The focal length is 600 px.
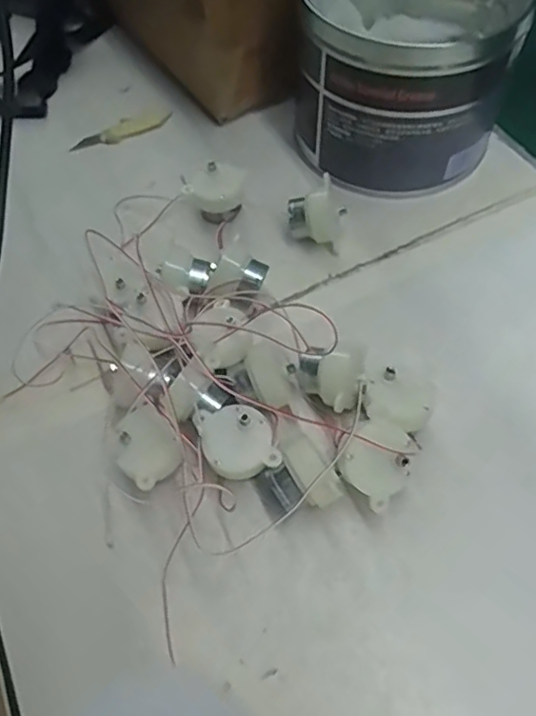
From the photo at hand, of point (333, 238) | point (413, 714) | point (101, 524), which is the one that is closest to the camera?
point (413, 714)

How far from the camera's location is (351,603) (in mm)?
262

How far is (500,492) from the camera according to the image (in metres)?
0.29

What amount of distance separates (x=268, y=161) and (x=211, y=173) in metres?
0.06

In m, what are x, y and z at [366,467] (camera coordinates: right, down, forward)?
(0.042, 0.048, 0.267)

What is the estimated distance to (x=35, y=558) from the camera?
0.872 ft

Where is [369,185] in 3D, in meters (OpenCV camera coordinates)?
(0.064, -0.110, 0.384)

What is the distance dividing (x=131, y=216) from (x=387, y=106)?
0.553 ft

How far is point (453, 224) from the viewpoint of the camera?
1.218ft

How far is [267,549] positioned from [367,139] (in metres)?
0.23

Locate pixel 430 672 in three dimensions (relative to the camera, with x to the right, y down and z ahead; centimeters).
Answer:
(6.4, 12.5, 24.8)

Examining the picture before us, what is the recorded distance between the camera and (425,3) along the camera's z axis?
40.4 cm

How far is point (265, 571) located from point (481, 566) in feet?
0.31

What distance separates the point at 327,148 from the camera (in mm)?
376

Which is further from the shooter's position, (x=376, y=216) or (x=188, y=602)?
(x=376, y=216)

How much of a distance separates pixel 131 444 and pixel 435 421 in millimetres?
149

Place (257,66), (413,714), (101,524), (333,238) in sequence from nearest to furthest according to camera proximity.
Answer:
1. (413,714)
2. (101,524)
3. (333,238)
4. (257,66)

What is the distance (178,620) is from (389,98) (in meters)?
0.28

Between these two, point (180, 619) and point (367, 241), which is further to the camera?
point (367, 241)

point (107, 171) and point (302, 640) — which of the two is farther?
point (107, 171)

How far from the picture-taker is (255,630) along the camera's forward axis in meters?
0.26

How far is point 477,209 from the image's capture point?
0.38 meters

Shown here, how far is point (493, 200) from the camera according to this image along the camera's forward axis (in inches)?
14.96
